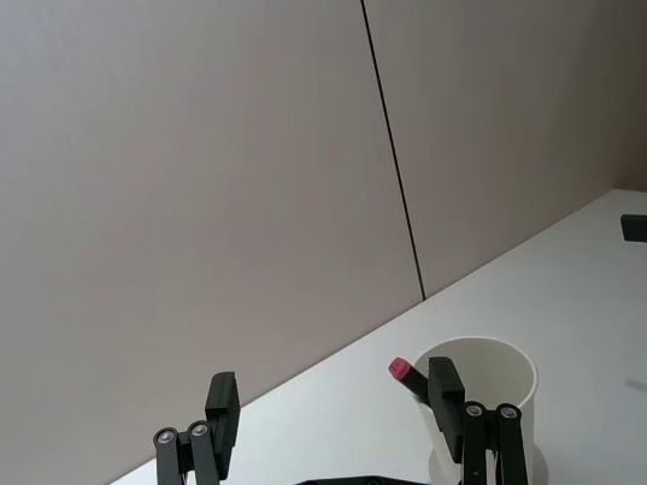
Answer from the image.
| depth at the point at (372, 112) (metres) | 0.525 |
| depth at the point at (106, 11) (metres) | 0.377 |
| depth at the point at (28, 31) (metres) | 0.354 |
